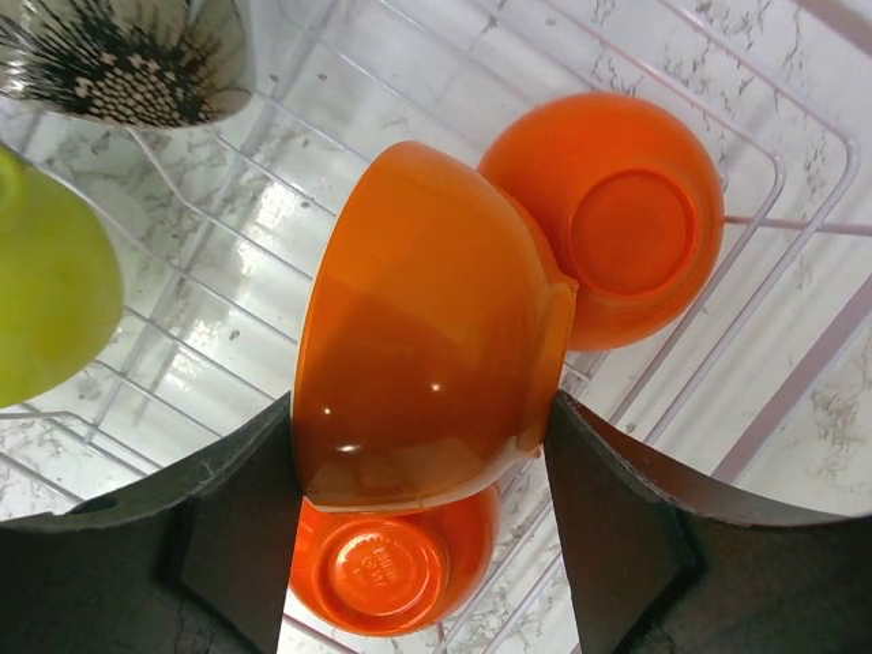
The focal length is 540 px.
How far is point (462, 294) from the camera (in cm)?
12.2
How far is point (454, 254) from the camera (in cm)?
12.4
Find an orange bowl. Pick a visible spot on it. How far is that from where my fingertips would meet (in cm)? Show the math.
Where the fingertips would meet: at (426, 403), depth ≈ 14.9 cm
Orange bowl: at (619, 184), depth ≈ 18.3 cm
Forward = object depth - fingertip depth = 18.3 - 14.9 = 3.4 cm
Right of the fingertips ≈ 6.6 cm
Down from the fingertips ≈ -7.0 cm
Straight-line distance = sqrt(forward^2 + right^2 + down^2) = sqrt(3.4^2 + 6.6^2 + (-7.0)^2) = 10.2 cm
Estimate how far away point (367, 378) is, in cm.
11.6
